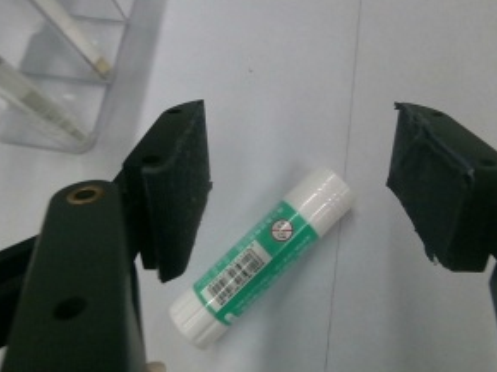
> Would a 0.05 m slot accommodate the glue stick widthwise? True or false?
true
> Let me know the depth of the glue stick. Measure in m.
about 0.168 m
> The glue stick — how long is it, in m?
about 0.095 m
